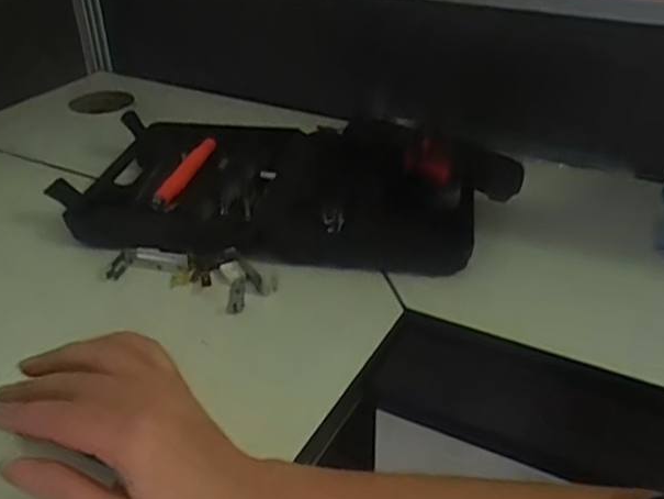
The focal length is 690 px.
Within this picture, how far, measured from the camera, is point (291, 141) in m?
0.69

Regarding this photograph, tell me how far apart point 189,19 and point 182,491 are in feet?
2.15

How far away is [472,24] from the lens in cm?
69.2

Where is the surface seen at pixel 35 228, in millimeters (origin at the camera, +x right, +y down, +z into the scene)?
(-253, -18, 587)

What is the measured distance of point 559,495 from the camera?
0.38 meters

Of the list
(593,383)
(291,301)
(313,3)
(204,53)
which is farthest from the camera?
(204,53)

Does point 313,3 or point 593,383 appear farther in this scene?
point 313,3

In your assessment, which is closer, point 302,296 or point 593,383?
point 593,383

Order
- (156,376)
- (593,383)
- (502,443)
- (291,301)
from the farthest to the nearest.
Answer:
(502,443), (291,301), (593,383), (156,376)

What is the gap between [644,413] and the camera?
0.46m

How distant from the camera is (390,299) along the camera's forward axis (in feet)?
1.69

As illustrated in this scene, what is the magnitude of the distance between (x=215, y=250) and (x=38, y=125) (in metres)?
0.36

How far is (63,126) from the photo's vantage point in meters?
0.77

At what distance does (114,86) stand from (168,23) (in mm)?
110

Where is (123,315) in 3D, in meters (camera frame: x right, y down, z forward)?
(-0.153, 0.049, 0.505)

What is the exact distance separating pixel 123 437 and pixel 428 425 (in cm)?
37.2

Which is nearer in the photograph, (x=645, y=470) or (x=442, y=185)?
(x=645, y=470)

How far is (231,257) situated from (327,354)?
0.12 metres

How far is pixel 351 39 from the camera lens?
2.516ft

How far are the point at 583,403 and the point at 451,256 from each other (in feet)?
0.46

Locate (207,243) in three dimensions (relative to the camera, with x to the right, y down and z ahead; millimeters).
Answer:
(-101, -5, 559)

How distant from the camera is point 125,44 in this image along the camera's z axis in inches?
36.94

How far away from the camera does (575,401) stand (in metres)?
0.48
